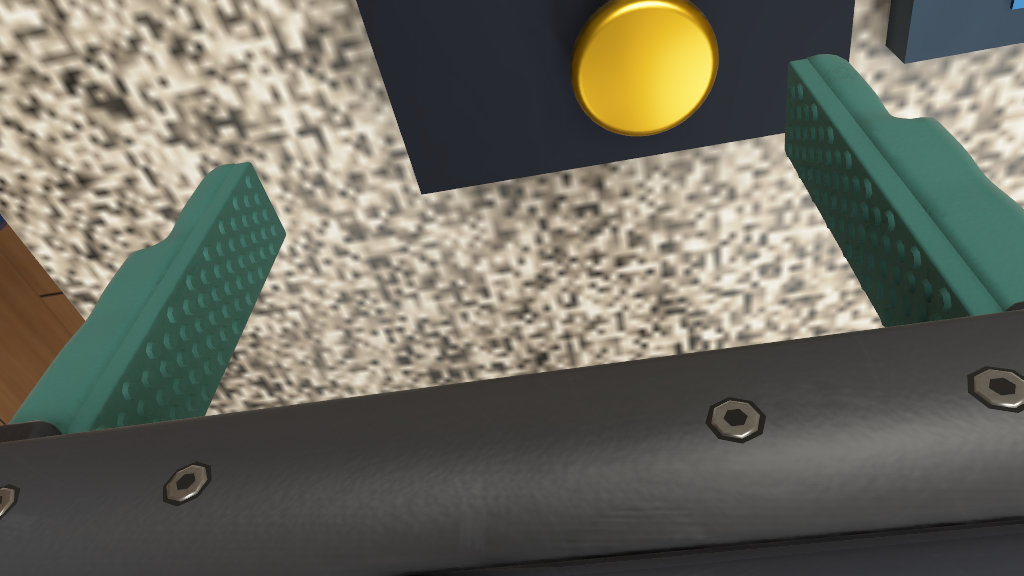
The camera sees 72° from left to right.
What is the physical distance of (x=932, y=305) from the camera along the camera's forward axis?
0.292ft

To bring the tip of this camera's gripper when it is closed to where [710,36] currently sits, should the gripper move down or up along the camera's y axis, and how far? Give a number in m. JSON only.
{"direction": "up", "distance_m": 0.057}

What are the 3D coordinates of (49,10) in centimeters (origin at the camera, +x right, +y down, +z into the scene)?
(-21.6, -13.0, 33.0)

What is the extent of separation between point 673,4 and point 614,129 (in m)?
0.048

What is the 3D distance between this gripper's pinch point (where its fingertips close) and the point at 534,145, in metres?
0.153

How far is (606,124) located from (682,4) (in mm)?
48

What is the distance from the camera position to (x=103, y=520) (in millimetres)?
65

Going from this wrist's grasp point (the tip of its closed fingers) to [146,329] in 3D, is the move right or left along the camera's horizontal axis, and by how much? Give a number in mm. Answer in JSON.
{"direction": "left", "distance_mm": 58}

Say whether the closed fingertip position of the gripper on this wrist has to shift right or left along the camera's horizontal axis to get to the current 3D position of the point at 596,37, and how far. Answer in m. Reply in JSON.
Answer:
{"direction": "right", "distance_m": 0.028}

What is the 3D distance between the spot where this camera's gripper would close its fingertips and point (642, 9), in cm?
11.4

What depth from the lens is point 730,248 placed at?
41.1 cm

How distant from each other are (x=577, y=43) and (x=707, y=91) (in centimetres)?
5.0

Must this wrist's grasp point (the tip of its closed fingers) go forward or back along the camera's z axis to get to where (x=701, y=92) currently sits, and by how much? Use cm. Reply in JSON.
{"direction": "forward", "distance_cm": 10.2}

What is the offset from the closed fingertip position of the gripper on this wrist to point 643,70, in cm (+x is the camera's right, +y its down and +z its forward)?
(4.6, -4.8, 9.7)

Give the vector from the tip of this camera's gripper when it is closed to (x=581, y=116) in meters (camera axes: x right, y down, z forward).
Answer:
(0.028, -0.042, 0.140)

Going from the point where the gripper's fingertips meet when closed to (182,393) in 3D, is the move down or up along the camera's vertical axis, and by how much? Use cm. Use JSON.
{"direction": "down", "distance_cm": 4.6}

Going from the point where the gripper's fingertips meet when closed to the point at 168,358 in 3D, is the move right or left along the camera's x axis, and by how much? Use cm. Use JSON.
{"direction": "left", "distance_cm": 5.6}

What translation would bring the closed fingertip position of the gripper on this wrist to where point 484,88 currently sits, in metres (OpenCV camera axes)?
(-0.011, -0.052, 0.133)

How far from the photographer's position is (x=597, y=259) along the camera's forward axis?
418 millimetres

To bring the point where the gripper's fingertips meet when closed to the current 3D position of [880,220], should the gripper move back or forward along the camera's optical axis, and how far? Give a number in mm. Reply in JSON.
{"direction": "back", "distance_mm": 49}
